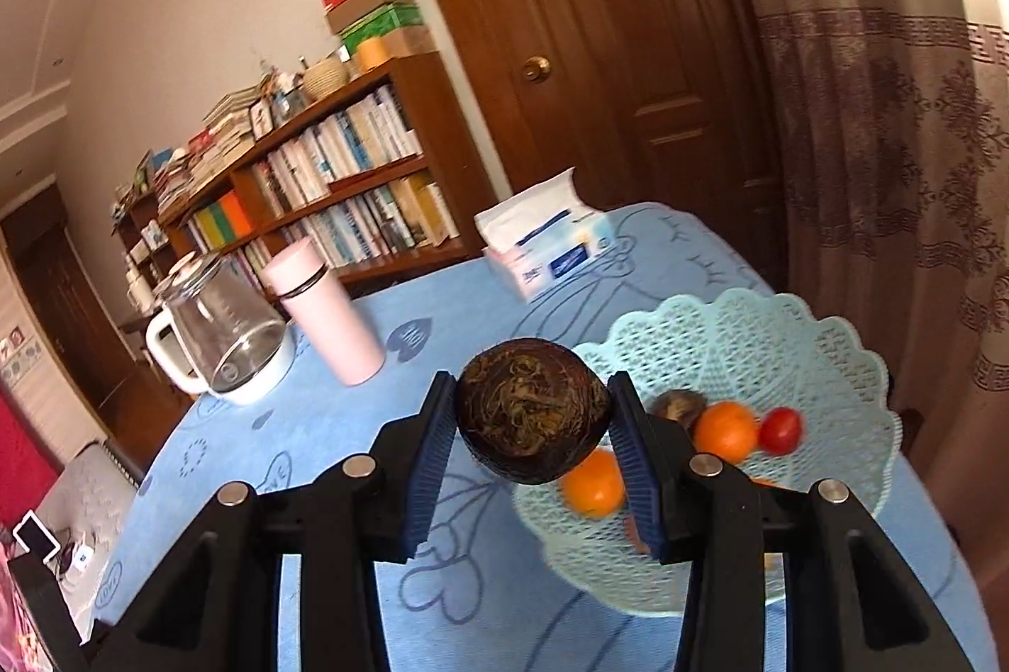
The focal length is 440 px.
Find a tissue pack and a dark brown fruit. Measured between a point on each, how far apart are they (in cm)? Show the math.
Tissue pack: pixel (542, 234), depth ≈ 47.1 cm
Dark brown fruit: pixel (531, 410), depth ≈ 10.2 cm
Gap in the image plane ≈ 7.8 cm
Depth gap = 47.1 − 10.2 = 36.9 cm
Straight-line distance = √(gap in the image plane² + depth gap²) = √(7.8² + 36.9²) = 37.7 cm
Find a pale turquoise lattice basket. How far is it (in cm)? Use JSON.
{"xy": [764, 352], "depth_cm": 26.0}
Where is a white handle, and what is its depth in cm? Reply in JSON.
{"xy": [192, 384], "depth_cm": 48.4}
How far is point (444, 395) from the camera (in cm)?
10.8
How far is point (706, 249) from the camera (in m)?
0.436
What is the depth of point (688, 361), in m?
0.291
